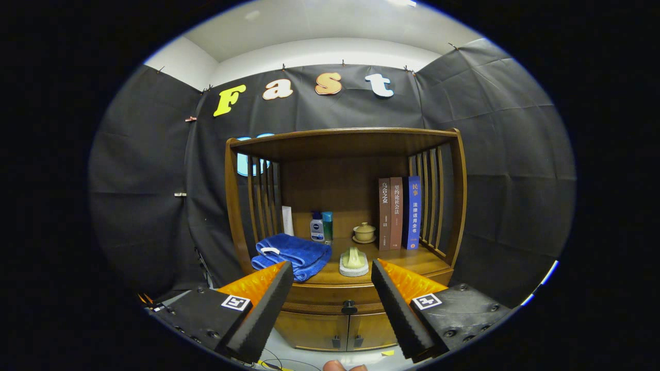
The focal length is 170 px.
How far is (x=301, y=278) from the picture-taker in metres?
0.34

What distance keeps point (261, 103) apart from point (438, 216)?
51.79 inches

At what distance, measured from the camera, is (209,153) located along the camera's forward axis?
0.96 meters

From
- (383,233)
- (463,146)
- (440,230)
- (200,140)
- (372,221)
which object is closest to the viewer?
(440,230)

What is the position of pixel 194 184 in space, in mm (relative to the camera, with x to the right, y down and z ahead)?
(-1025, -64, 925)

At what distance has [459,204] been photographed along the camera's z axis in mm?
314

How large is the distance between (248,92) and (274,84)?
0.22 m

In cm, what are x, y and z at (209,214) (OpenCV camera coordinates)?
(-90.0, 17.9, 96.3)

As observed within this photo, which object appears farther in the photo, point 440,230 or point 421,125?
point 421,125

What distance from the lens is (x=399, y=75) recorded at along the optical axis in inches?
41.18

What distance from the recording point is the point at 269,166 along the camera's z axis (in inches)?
23.08

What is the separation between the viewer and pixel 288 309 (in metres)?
0.33

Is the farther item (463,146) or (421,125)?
(421,125)

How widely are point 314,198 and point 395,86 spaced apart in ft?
4.04

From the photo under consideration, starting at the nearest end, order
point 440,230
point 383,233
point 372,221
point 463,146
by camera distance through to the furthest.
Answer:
point 440,230, point 383,233, point 372,221, point 463,146

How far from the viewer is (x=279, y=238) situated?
474 millimetres

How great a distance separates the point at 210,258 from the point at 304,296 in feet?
3.59

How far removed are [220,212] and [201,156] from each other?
1.673 feet

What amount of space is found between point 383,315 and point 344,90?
4.749 feet

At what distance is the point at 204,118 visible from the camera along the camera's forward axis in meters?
0.95

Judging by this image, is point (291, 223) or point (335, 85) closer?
point (291, 223)

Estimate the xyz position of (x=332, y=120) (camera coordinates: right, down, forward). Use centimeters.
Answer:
(-1.0, -55.7, 104.3)

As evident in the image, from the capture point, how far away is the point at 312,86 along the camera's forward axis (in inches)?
40.55
